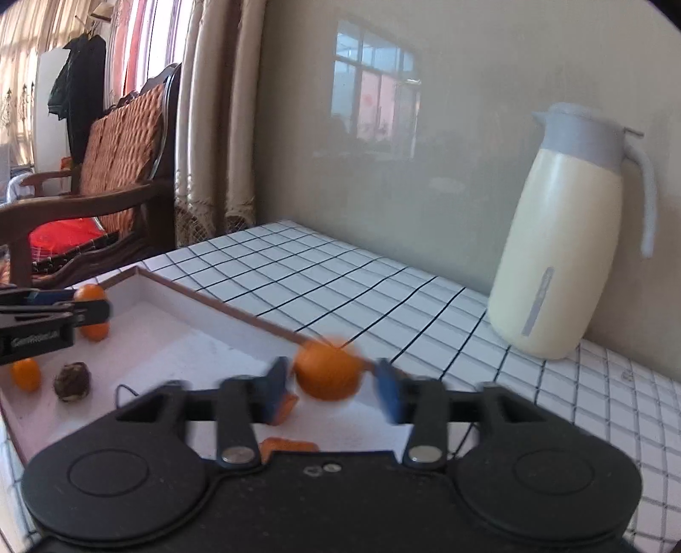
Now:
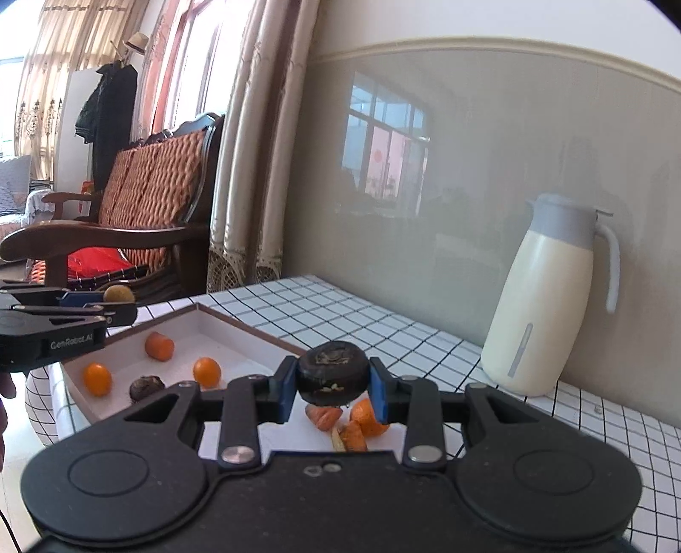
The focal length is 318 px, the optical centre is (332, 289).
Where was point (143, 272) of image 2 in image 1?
[113, 239]
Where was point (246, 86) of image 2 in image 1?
[199, 26]
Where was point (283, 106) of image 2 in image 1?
[241, 40]
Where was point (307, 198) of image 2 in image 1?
[276, 136]
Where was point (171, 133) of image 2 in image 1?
[139, 93]
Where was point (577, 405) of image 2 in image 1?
[603, 369]
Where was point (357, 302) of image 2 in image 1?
[337, 247]
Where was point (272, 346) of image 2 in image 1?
[214, 312]
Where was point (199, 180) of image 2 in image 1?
[162, 133]
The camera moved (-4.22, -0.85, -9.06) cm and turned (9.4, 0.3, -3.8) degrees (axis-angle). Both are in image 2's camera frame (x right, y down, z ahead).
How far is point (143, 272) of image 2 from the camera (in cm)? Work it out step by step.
Match in image 1: (113, 239)
Lens distortion: too large to triangulate
Depth by eye: about 85.7 cm
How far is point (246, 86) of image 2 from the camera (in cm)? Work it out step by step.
Match in image 1: (199, 26)
Lens distortion: too large to triangulate
Depth by eye: about 62.5 cm
